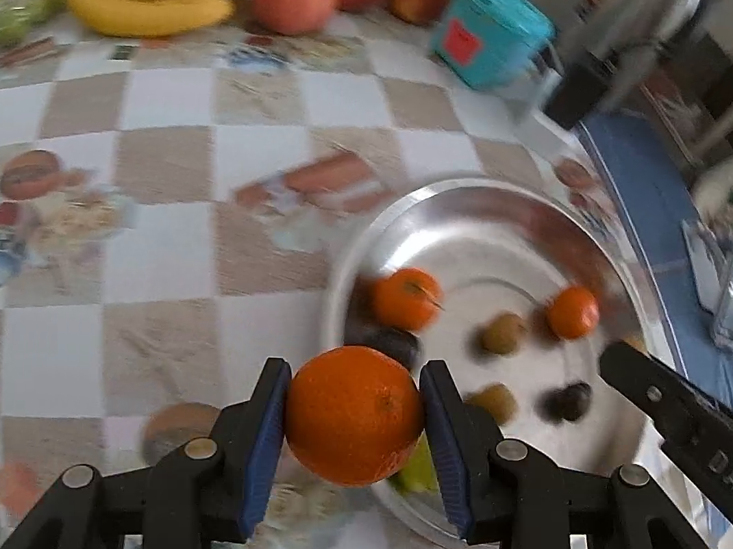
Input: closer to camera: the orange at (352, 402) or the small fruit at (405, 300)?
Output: The orange
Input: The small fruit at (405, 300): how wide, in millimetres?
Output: 37 millimetres
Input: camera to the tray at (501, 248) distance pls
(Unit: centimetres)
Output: 28.1 centimetres
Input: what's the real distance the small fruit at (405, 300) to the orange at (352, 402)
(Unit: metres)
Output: 0.122 metres
